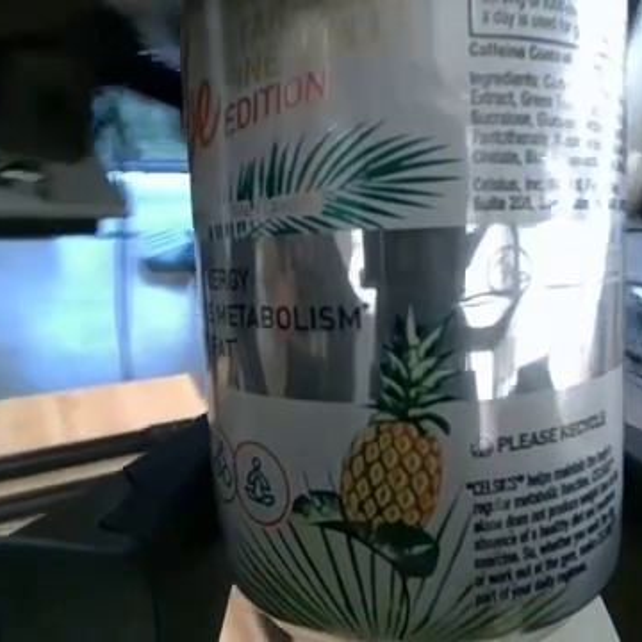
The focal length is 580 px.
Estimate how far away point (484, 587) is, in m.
0.066
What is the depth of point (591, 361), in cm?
6.9
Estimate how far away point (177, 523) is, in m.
0.067
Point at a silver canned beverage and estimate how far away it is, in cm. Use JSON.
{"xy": [405, 122], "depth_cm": 5.9}
